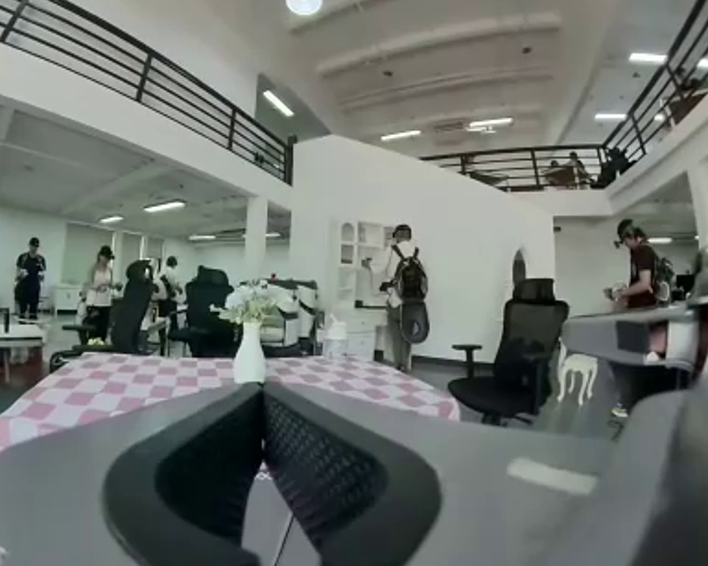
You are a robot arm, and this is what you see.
Question: From where the camera stands, is pixel x=507, y=273 or the table at pixel x=96, y=384 closer?
Answer: the table at pixel x=96, y=384

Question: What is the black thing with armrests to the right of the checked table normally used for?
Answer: It is an office chair, normally used for sitting on at a desk.

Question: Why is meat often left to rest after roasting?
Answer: Resting lets the juices settle back through the meat so fewer run out when it is cut.

Question: how far away is pixel x=391, y=301 from the table at pixel x=96, y=384
A rough figure will do.
Answer: about 3.0 metres

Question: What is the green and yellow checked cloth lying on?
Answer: The checked cloth is pink and white; it's on a table.

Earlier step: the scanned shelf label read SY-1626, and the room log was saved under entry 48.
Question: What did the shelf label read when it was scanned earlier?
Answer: The shelf label read SY-1626.

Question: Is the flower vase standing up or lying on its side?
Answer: The vase is standing upright.

